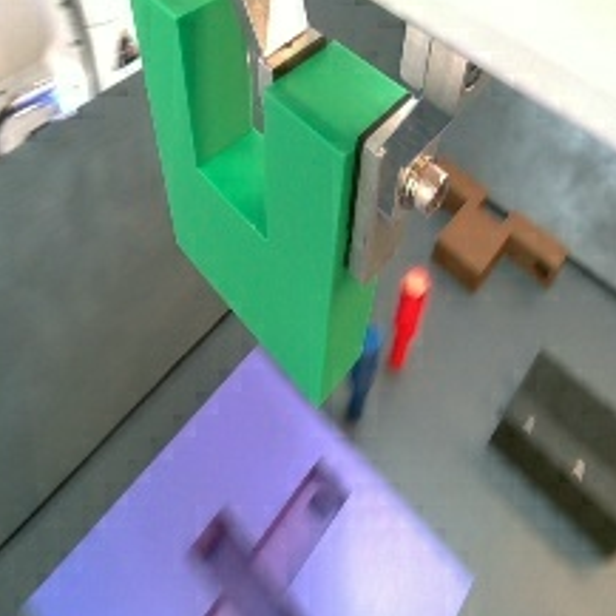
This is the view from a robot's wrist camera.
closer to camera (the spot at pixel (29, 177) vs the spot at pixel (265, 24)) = spot at pixel (265, 24)
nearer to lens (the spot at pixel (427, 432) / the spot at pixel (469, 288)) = spot at pixel (427, 432)
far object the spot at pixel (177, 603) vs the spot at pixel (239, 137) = spot at pixel (177, 603)
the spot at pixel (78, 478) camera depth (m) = 0.409
